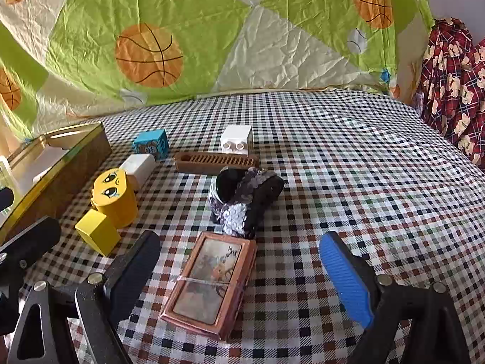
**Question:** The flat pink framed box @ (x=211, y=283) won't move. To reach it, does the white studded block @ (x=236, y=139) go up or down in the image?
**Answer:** down

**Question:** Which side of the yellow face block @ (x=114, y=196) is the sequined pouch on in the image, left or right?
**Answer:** right

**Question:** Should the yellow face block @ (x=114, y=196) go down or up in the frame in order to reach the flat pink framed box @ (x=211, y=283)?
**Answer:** down

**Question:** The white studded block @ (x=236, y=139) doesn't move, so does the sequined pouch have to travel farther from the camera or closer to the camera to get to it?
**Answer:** farther

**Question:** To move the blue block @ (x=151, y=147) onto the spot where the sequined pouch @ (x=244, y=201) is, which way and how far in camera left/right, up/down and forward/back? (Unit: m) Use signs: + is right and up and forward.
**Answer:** 0.119, -0.054, -0.106

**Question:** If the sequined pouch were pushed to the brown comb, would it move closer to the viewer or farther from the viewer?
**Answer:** farther

